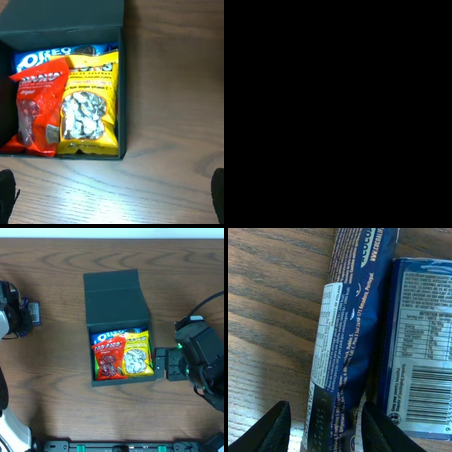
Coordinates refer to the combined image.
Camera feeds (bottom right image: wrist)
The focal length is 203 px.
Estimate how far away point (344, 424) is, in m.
0.083
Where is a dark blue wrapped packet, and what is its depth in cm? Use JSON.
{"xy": [345, 340], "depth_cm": 8.2}
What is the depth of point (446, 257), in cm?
10.5
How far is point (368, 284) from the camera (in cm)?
8.0
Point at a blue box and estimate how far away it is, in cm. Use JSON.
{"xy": [433, 340], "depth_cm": 8.5}
